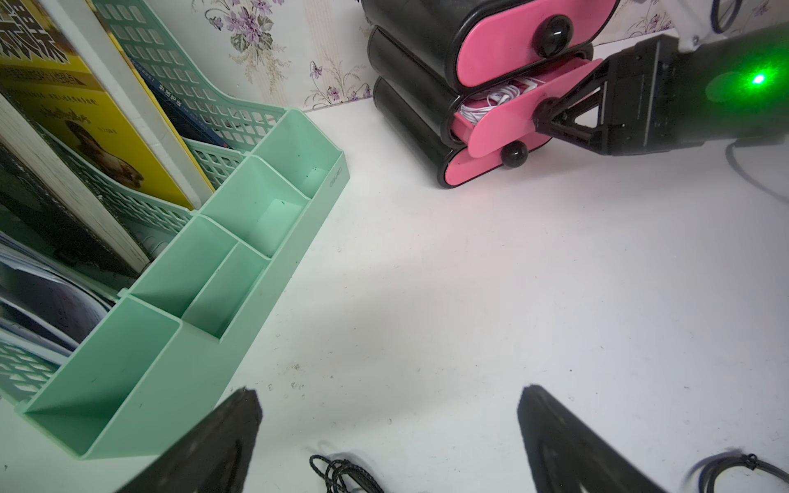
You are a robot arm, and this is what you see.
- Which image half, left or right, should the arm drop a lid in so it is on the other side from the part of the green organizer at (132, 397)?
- right
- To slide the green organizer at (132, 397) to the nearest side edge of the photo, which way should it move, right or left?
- left
